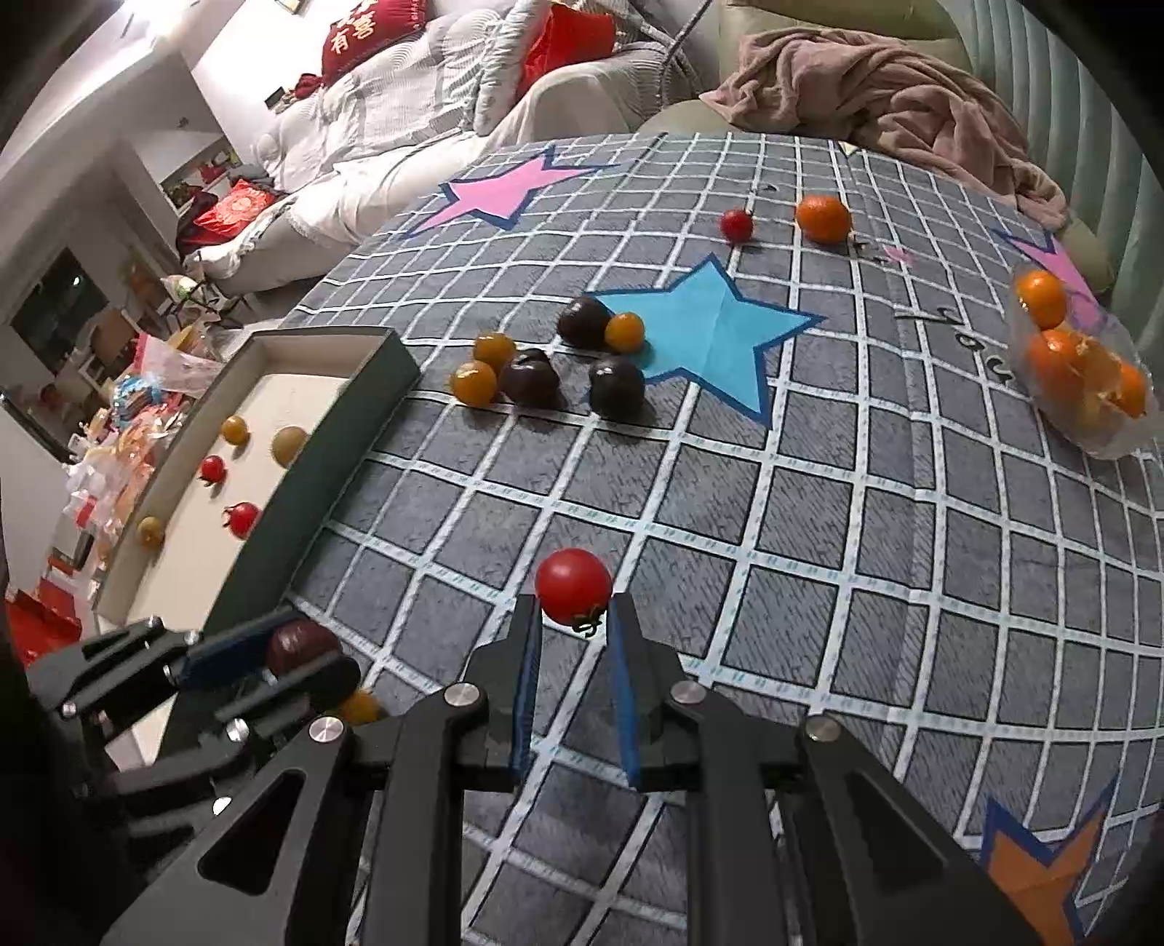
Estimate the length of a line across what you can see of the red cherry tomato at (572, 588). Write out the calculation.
Physical size ~ 2.1 cm
Endpoints: (556, 623), (590, 552)
Apparent size = sqrt((590 - 556)**2 + (623 - 552)**2) = 79 px
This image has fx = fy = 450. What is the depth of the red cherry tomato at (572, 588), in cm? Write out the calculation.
Depth = focal length * physical size / apparent size = 450 * 2.1 / 79 = 12.0 cm
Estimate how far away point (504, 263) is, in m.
0.288
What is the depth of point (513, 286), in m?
0.268
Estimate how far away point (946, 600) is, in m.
0.116
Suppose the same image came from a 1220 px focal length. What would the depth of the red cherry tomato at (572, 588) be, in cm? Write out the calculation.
Depth = focal length * physical size / apparent size = 1220 * 2.1 / 79 = 32.4 cm
